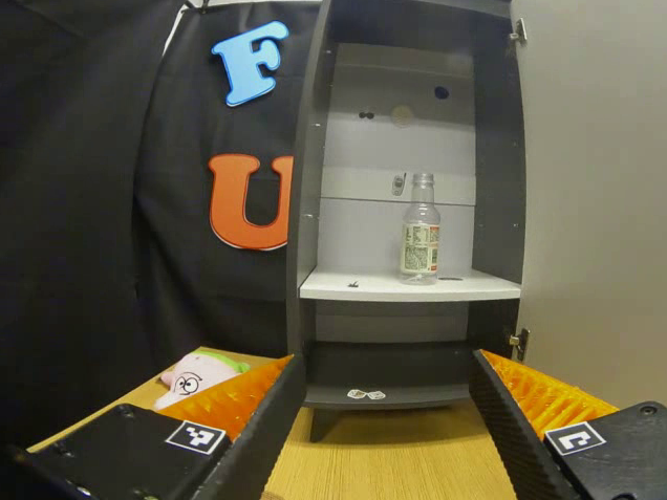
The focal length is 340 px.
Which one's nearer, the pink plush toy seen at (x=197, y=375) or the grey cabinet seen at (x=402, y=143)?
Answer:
pink plush toy
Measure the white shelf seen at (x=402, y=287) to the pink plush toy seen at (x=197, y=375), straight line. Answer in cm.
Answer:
42
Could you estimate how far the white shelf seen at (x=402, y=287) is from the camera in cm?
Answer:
51
